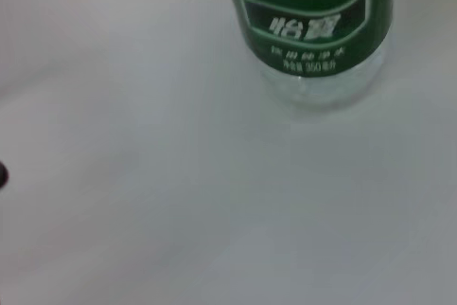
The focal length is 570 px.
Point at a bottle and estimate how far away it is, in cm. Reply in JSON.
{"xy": [314, 4], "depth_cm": 17.4}
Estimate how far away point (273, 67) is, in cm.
21.3
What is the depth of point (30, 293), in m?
0.222
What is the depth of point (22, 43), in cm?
26.8
